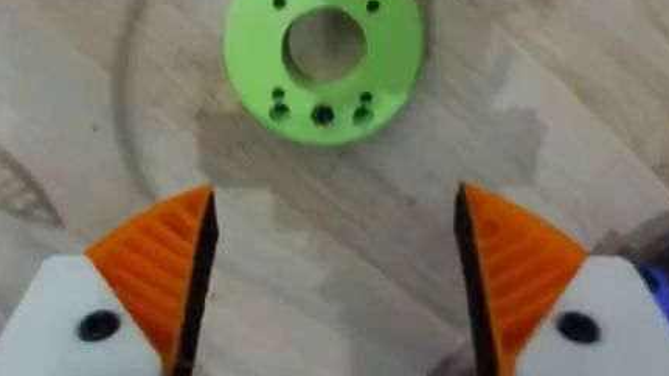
### How far apart are the spot at (298, 100) and the disc located at (325, 39) in real space, point to point? I need it in mm.
Estimated: 32 millimeters.

### How distant is the spot at (627, 48) from the spot at (342, 325)? I need it in mm.
Approximately 210 millimeters.

### i need the depth for the disc located at (325, 39)
I need it in mm.
263 millimeters, roughly.

### Guess how far the spot at (298, 100) is from the lens. I need it in mm.
The camera is 256 millimeters from the spot at (298, 100).

### Looking at this photo, what's the depth of the spot at (568, 201)? I need it in mm.
The depth is 305 millimeters.

### Compute the norm of the vector from the spot at (568, 201) to the spot at (464, 177). I need it in mm.
Approximately 59 millimeters.

### Does the spot at (342, 325) lie farther from the camera than the spot at (627, 48)?
Yes.

